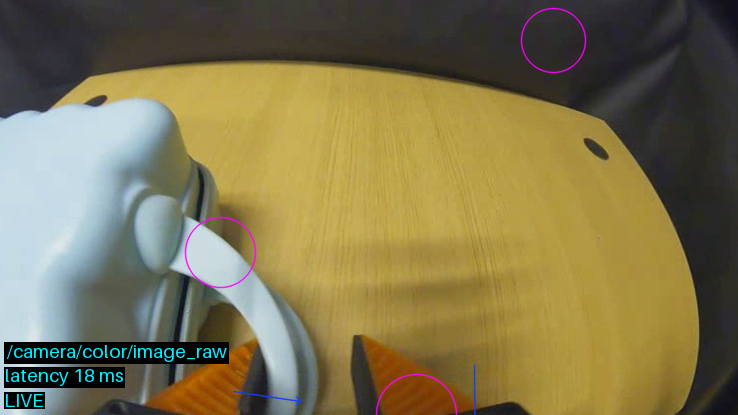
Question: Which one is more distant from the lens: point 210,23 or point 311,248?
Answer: Point 210,23.

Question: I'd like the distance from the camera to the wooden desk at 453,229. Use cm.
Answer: Approximately 23.7 cm.

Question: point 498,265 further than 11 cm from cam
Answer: Yes.

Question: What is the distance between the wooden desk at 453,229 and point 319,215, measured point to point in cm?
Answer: Approximately 10.4 cm.

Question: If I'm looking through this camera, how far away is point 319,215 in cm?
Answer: Approximately 22.5 cm.

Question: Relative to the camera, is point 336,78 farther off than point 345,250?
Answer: Yes.

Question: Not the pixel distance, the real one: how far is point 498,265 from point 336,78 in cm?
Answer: Approximately 31.4 cm.

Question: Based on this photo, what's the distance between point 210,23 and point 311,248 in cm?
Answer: Approximately 38.7 cm.

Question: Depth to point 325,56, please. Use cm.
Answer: Approximately 39.2 cm.

